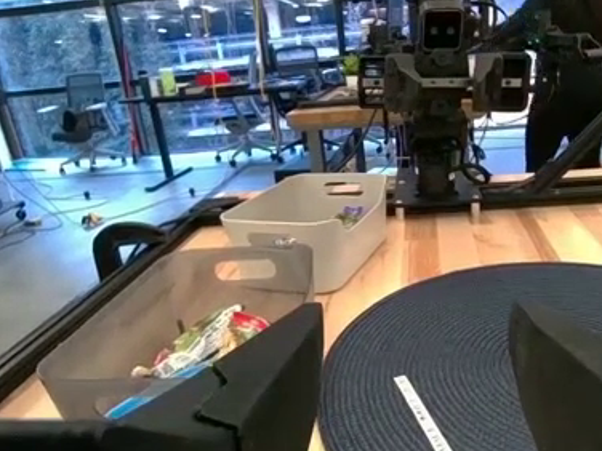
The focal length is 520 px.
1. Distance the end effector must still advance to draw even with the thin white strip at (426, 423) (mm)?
Approximately 192 mm
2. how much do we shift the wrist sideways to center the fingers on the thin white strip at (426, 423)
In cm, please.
2.6 cm to the right
